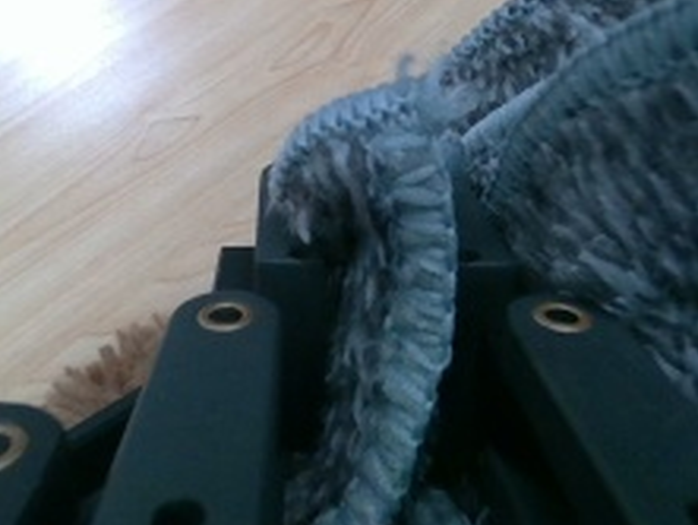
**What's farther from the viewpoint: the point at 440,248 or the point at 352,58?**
the point at 352,58

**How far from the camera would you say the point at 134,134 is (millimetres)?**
269mm

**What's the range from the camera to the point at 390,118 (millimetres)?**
92mm

